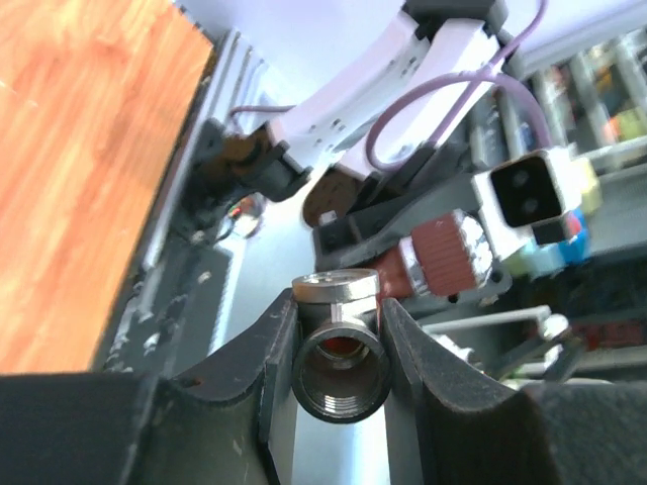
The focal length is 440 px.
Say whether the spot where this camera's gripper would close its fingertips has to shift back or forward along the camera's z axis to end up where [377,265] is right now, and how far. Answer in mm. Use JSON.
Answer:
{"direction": "forward", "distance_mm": 54}

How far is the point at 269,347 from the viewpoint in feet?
0.31

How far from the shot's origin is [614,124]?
3.84m

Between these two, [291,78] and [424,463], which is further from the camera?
[291,78]

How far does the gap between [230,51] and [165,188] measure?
31.3 cm

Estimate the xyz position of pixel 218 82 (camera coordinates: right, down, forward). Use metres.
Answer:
(-0.161, -0.248, 0.686)

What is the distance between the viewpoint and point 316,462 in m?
0.65

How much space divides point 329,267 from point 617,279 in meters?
4.36

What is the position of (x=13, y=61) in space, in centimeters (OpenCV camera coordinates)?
(-30.0, -17.6, 43.6)

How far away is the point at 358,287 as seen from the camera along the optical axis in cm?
12.1

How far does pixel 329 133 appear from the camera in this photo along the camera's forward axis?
1.631 feet

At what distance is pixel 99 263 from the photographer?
17.91 inches

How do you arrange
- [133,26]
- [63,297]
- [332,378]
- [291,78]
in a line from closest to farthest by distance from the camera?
[332,378] < [63,297] < [133,26] < [291,78]

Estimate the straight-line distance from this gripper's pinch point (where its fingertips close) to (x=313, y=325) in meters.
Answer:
0.03

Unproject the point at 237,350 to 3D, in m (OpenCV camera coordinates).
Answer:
(-0.018, 0.023, 0.092)

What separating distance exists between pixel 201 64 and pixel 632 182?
4.34 m

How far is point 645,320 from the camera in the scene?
11.388 ft

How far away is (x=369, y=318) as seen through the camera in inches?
4.81

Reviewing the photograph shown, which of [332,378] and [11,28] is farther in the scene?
[11,28]

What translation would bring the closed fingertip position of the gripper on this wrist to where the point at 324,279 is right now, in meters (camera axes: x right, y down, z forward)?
(-0.007, -0.009, -0.017)

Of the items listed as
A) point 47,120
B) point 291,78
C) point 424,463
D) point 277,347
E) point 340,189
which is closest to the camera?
point 424,463

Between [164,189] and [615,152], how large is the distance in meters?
4.37

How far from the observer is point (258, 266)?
0.65 meters

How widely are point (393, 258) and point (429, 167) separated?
0.565ft

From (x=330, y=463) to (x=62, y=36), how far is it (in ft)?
2.18

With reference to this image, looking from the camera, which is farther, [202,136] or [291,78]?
[291,78]

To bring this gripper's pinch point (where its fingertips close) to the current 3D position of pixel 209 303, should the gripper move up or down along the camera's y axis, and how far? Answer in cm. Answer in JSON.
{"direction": "down", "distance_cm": 5.7}
